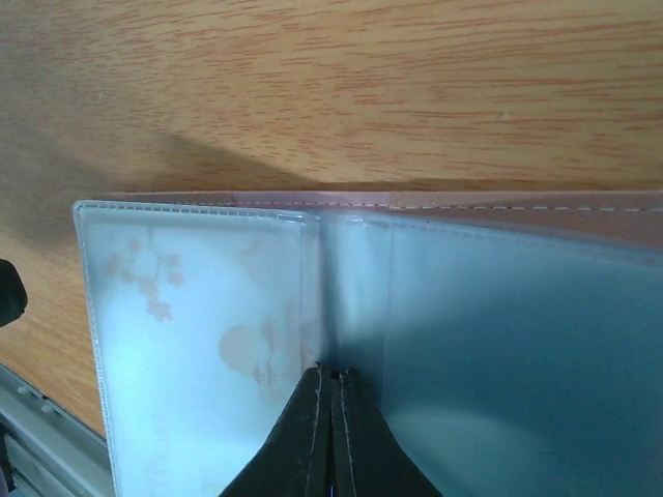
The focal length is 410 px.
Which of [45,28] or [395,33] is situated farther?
[45,28]

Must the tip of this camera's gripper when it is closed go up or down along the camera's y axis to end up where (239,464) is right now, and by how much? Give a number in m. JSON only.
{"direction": "down", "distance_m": 0.022}

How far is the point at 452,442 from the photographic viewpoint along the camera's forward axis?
3.01 inches

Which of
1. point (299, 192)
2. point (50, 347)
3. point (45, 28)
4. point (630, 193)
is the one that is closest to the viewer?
point (630, 193)

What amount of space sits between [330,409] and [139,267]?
0.211 ft

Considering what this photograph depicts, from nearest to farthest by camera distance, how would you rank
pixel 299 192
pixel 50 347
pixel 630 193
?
pixel 630 193 < pixel 299 192 < pixel 50 347

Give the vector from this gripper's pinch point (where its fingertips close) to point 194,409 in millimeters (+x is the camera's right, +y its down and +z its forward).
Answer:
(-36, 9, 10)

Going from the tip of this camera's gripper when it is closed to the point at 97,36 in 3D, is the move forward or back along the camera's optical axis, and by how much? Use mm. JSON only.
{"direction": "forward", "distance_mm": 22}

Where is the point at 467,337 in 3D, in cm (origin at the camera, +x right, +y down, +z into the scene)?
(2.4, 1.6, 7.0)

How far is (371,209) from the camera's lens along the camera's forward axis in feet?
0.256

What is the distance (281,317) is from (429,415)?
36 mm

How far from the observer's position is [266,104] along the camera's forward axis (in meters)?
0.092

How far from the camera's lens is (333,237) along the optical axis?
0.079 m

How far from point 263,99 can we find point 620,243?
0.073 metres

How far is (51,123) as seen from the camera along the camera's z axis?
0.464ft

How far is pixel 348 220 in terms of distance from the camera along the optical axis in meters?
0.077

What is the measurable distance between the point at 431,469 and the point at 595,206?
5.9cm

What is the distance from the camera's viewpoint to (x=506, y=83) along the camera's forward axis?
6.6 cm

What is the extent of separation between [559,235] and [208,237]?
0.070 m

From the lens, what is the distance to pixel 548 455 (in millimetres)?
68

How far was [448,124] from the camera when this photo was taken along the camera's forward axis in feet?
0.236

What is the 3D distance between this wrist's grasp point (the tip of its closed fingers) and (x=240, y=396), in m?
0.022

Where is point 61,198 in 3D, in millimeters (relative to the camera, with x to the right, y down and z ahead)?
(-99, -18, 149)

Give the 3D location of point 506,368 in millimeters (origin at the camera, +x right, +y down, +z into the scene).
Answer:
(30, 20, 68)

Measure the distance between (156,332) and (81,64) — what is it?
0.087 metres

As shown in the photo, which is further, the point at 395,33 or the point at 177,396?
the point at 177,396

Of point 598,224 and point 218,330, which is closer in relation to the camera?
point 598,224
